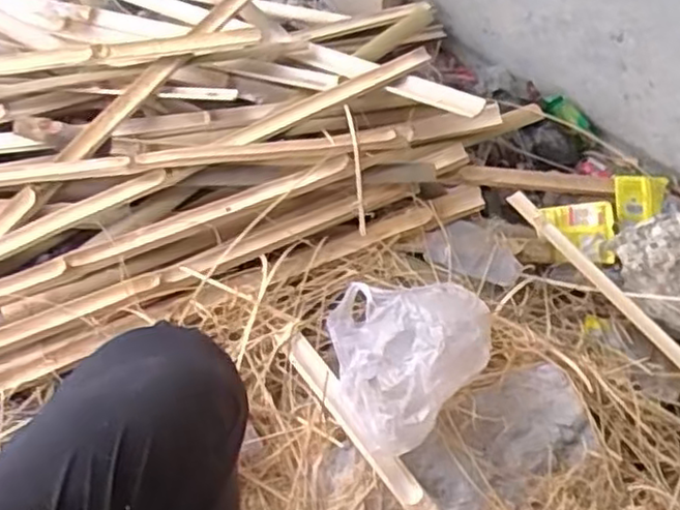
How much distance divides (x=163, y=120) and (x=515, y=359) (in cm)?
64.0

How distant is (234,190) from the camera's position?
1.046 meters

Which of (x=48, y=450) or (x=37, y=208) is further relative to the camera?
(x=37, y=208)

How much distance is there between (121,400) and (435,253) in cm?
70.5

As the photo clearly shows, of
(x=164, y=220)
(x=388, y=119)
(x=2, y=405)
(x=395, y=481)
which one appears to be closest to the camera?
(x=395, y=481)

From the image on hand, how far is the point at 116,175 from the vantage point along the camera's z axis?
3.388ft

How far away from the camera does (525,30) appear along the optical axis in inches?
47.38

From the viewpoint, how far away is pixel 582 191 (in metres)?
1.145

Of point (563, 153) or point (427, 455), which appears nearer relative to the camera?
point (427, 455)

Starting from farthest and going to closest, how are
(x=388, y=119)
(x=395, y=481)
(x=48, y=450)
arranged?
(x=388, y=119) → (x=395, y=481) → (x=48, y=450)

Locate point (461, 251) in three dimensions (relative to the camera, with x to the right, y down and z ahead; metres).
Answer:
(0.185, -0.005, 1.085)

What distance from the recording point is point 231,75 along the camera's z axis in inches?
44.89

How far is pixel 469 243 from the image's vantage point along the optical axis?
1092 mm

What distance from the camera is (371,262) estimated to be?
104.0 cm

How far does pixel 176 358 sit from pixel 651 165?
967 millimetres

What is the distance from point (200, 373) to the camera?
1.555 feet

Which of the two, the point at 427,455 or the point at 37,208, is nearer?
the point at 427,455

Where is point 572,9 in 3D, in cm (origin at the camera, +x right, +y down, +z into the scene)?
(37.0, -39.0, 112.3)

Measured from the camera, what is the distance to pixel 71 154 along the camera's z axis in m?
1.046

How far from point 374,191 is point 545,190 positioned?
11.92 inches

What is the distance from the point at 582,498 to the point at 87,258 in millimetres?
704

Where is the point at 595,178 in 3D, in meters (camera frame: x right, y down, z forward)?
(0.425, -0.127, 1.173)

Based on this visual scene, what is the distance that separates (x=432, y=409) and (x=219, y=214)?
0.417 meters
